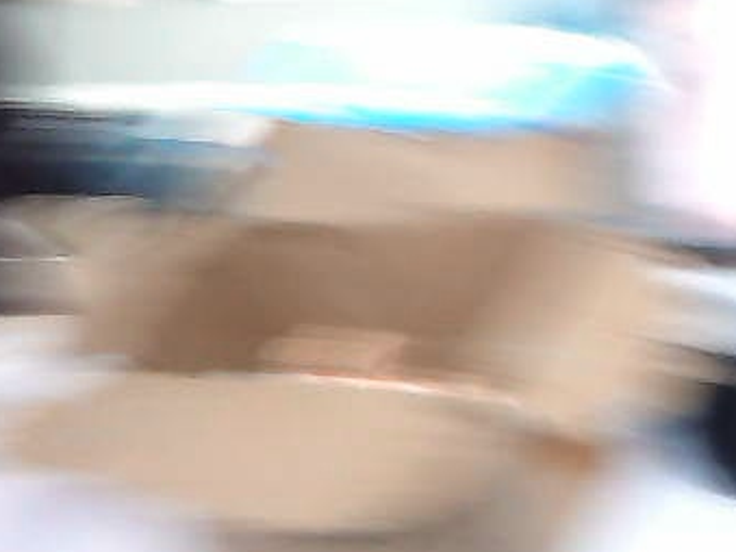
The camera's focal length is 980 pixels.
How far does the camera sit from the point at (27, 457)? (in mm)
Around 367 millimetres.
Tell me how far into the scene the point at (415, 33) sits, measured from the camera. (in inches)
Estimated at 22.0 inches.
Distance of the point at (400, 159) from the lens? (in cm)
45.5 centimetres or so.
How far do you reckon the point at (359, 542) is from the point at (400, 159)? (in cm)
17.1 centimetres
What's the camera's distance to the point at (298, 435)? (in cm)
That's 34.3 centimetres.
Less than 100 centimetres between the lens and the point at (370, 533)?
yes
